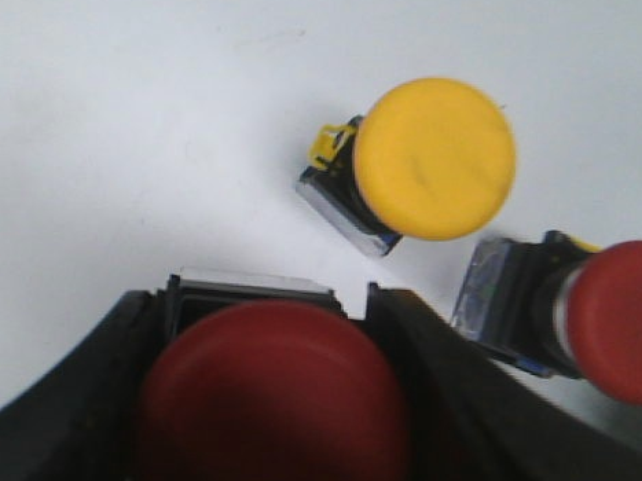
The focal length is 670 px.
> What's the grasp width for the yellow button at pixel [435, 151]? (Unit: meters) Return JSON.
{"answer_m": 0.037}
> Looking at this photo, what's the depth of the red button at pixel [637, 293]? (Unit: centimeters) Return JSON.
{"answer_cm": 15.5}
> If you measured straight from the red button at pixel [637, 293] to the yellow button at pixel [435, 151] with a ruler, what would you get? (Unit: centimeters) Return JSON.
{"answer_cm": 5.6}
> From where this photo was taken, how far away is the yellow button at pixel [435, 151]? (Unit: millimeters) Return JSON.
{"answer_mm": 153}
